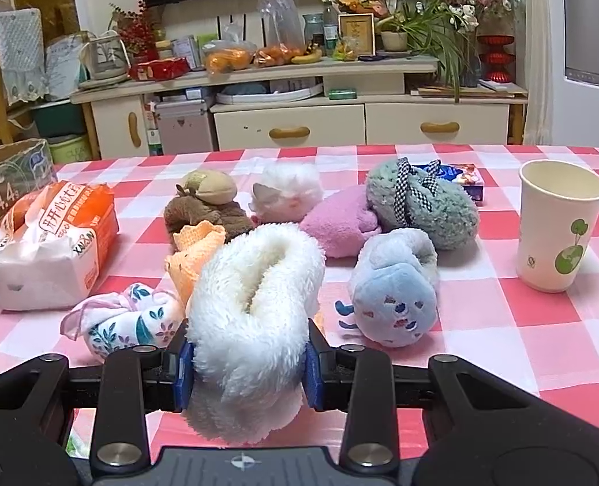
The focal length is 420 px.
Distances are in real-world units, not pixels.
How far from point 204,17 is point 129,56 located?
32.6 centimetres

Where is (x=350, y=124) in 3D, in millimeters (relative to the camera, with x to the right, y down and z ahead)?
(167, -374, 1331)

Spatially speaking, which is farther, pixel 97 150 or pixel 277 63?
pixel 97 150

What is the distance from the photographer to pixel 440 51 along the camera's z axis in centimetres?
125.6

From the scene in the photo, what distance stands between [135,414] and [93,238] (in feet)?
0.927

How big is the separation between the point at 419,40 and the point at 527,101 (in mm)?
415

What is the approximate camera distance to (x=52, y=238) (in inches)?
10.91

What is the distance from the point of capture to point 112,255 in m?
0.359

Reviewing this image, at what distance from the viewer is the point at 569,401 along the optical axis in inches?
7.31

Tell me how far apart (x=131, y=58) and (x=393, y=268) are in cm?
155.3

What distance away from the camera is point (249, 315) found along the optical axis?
0.382 ft

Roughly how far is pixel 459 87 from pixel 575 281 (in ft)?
3.850

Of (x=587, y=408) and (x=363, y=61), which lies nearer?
(x=587, y=408)

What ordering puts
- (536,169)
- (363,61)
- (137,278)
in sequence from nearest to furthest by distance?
(536,169)
(137,278)
(363,61)

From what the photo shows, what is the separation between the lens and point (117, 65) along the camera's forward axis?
141.8cm

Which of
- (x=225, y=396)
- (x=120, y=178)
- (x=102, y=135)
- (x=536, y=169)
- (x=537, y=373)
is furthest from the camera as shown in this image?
(x=102, y=135)

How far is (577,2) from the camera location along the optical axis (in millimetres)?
944

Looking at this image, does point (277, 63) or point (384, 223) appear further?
point (277, 63)

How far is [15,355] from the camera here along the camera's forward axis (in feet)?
0.841

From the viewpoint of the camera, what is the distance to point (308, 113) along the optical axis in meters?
1.329

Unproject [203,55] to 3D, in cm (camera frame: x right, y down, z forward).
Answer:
(-31.1, -62.7, 131.6)

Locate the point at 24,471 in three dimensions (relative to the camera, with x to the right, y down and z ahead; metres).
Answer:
(-0.037, 0.033, 0.045)

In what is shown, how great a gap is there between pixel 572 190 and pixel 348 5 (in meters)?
1.330
